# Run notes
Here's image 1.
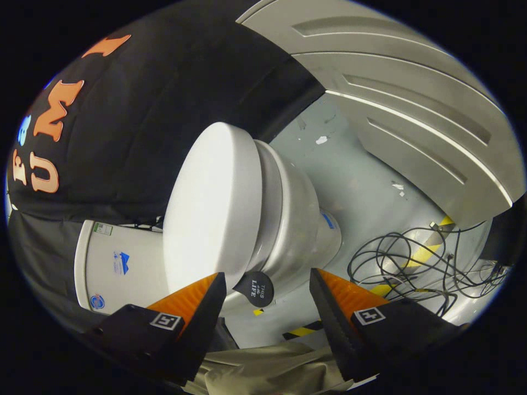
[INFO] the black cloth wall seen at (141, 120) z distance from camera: 62 cm
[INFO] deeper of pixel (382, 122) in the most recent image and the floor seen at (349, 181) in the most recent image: the floor seen at (349, 181) in the most recent image
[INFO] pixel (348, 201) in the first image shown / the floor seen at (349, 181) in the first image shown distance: 8 cm
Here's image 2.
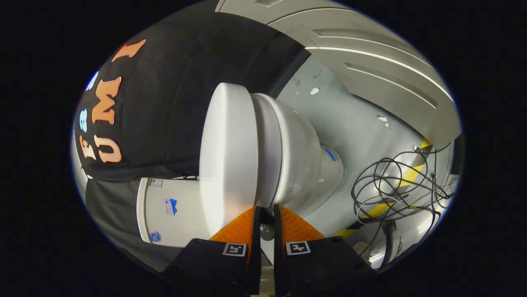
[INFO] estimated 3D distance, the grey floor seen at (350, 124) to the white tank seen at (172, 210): 78 cm
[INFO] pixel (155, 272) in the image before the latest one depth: 42 cm
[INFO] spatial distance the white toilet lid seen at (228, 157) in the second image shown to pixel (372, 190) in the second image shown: 42 cm
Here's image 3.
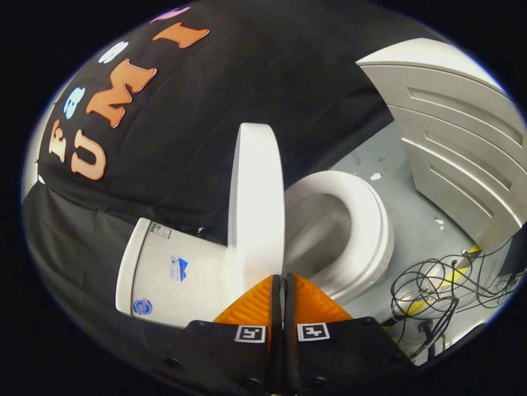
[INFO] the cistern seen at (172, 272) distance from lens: 42 cm
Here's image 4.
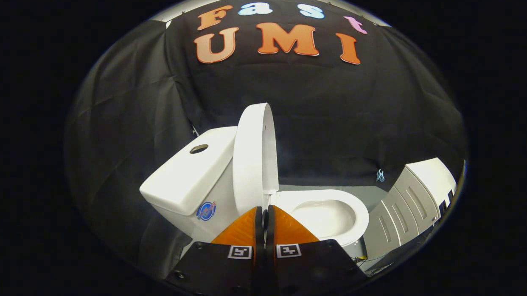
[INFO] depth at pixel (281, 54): 67 cm
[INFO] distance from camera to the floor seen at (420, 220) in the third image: 48 cm
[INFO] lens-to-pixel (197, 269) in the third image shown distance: 47 cm
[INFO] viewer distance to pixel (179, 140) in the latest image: 86 cm
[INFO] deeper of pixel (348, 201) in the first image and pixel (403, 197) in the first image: pixel (348, 201) in the first image
